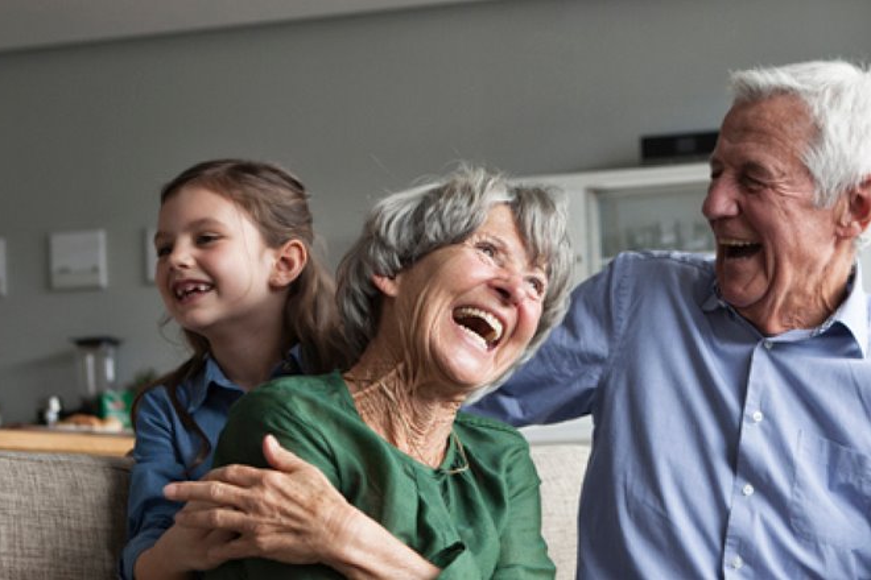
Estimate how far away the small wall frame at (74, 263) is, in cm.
770.3
